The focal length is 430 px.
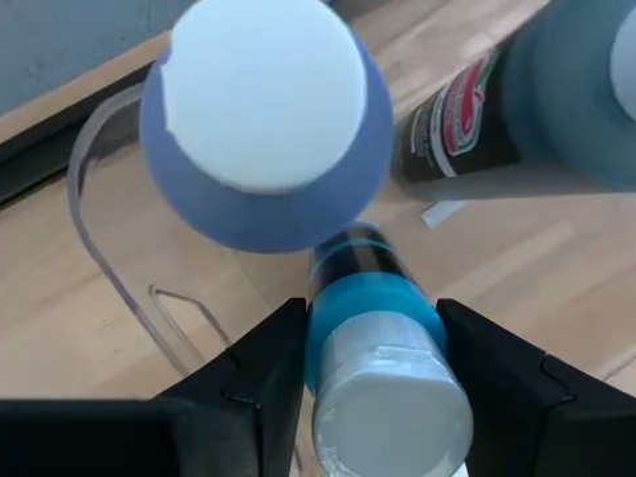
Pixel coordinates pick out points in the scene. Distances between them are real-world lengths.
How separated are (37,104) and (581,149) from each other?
0.756ft

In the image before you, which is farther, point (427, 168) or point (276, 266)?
point (276, 266)

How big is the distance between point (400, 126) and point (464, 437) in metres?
0.170

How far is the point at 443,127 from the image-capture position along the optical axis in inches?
5.68

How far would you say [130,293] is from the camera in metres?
0.220

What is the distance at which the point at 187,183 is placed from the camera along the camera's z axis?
0.077 meters

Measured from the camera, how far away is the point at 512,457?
66mm

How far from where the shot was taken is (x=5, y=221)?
213mm

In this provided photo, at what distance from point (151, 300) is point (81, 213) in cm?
5.5

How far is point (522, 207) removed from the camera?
0.233 m

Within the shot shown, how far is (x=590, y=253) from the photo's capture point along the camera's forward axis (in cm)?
23.8

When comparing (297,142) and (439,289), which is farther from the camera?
(439,289)

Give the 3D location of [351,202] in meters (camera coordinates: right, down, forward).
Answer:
(0.007, -0.007, 0.083)

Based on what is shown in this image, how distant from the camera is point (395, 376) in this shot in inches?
2.58

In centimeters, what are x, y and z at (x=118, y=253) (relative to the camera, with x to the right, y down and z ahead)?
(-10.1, 0.8, 21.9)

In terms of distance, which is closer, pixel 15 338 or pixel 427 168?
pixel 427 168

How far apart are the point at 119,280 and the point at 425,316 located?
7.10 inches

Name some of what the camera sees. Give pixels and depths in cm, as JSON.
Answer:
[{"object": "small blue paint bottle", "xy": [369, 286], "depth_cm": 9.1}, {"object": "lilac bottle", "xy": [256, 126], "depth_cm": 5.7}, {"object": "cap", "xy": [390, 408], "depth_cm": 6.7}]
